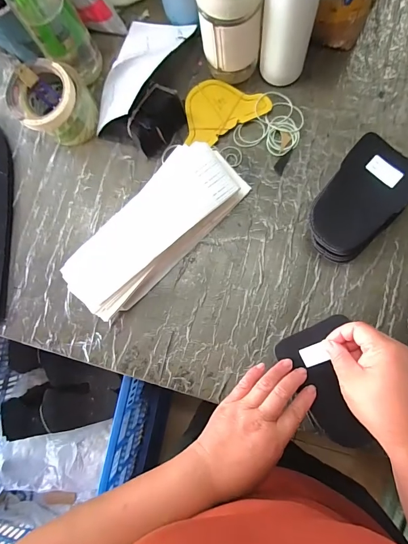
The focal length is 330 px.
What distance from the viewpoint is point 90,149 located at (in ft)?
1.778

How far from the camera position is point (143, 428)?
36.12 inches

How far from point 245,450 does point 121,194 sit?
0.397 m

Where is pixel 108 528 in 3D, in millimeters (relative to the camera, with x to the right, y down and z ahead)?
(-88, 235, 295)

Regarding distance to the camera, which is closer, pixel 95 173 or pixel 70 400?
pixel 95 173

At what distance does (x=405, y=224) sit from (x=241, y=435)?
0.365 m

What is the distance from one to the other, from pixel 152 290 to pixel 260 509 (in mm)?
315

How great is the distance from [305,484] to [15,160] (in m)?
0.636

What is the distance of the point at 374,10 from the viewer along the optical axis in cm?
50.4

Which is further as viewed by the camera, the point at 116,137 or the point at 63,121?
the point at 116,137

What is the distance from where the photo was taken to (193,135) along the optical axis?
0.510 m

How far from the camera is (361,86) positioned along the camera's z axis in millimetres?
501

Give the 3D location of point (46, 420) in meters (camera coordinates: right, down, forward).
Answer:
(-0.391, 0.370, 0.817)

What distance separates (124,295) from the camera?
476 millimetres

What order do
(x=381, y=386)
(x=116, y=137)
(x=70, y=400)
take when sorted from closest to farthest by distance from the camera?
(x=381, y=386) → (x=116, y=137) → (x=70, y=400)

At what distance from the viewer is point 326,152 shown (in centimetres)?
49.5

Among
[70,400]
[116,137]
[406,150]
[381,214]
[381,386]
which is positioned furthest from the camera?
[70,400]

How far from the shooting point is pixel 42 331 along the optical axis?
506 millimetres

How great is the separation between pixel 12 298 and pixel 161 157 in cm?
31.5

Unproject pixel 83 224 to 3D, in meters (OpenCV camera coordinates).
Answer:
(-0.186, -0.072, 0.526)

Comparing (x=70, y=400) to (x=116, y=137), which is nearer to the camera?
(x=116, y=137)

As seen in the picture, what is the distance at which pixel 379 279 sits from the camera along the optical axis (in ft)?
1.508

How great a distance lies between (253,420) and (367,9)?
53.3 cm
